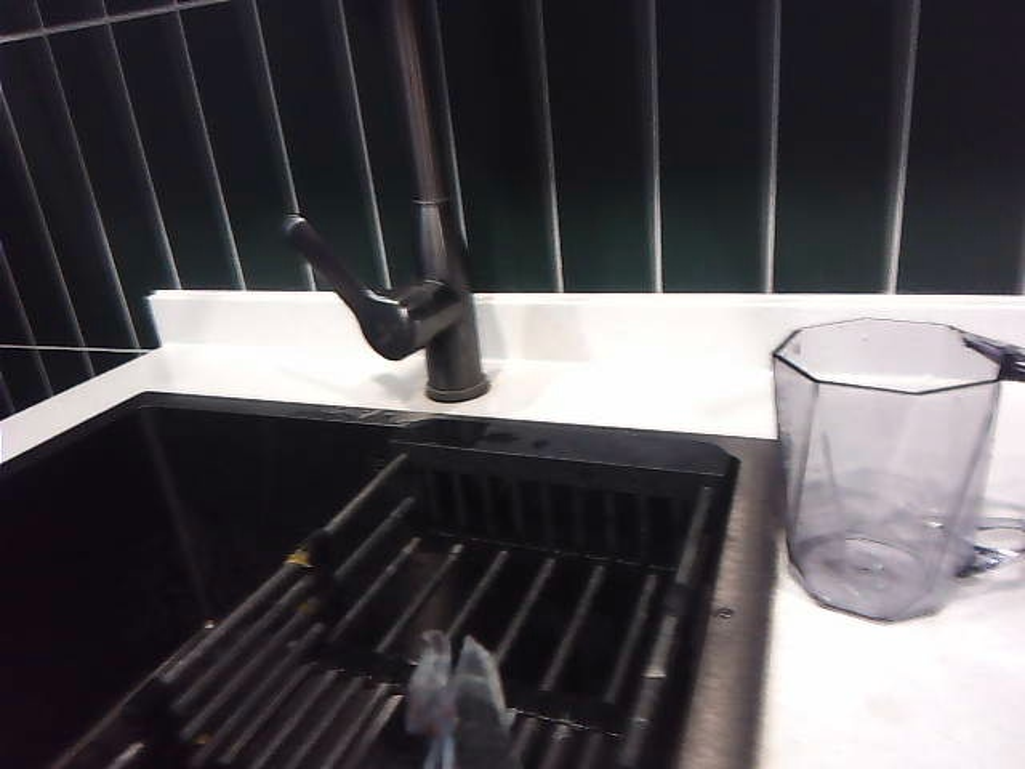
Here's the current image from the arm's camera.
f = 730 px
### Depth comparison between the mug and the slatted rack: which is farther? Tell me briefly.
The slatted rack is deeper.

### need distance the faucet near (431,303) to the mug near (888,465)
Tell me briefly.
They're about 31 centimeters apart.

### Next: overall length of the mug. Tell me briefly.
It's 12 centimeters long.

